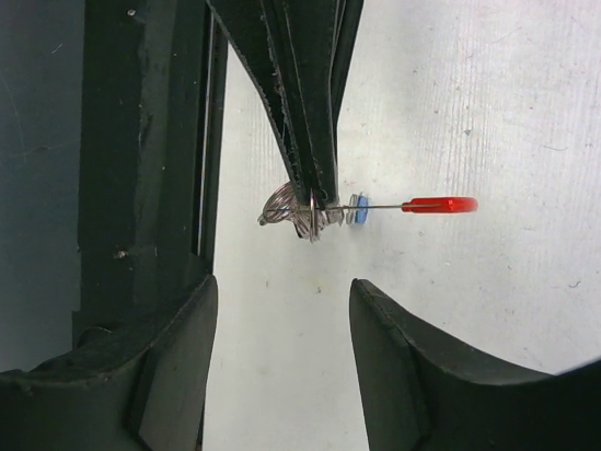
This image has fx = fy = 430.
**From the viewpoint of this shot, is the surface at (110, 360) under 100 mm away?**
Yes

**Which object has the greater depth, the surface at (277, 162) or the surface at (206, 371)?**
surface at (277, 162)

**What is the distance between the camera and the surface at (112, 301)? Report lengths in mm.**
450

